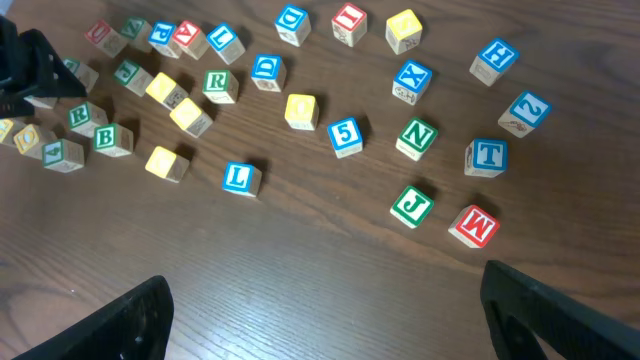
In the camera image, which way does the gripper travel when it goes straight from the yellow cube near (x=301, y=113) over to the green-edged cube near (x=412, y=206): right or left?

right

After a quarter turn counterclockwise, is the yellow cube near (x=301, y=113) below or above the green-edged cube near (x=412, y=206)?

below

